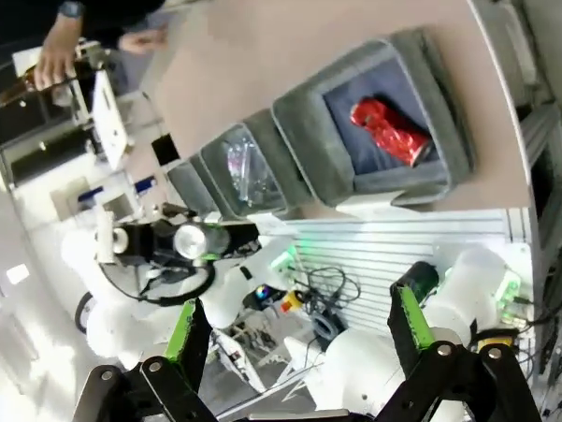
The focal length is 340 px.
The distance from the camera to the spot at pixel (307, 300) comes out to 4.2 feet.
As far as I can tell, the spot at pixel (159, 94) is 4.1 feet from the camera.
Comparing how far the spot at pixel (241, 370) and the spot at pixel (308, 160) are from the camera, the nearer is the spot at pixel (308, 160).
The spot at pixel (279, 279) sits 4.1 feet from the camera.
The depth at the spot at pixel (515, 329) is 1.7 feet.
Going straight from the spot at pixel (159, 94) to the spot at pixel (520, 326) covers 4.5 feet.
